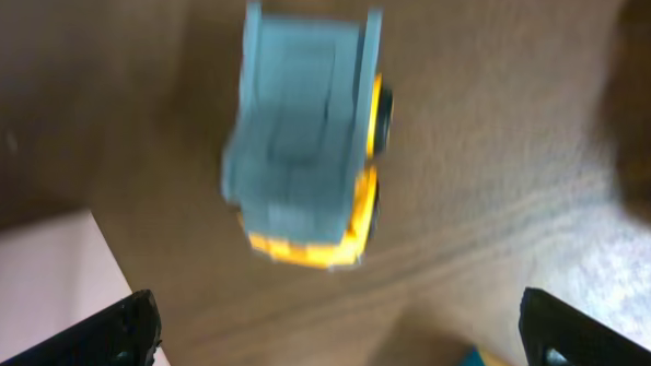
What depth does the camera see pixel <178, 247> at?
208 mm

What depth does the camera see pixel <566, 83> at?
171 mm

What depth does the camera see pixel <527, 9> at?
168 mm

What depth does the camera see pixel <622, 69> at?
167 mm

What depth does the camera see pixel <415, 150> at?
184 mm

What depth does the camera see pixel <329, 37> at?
121 mm

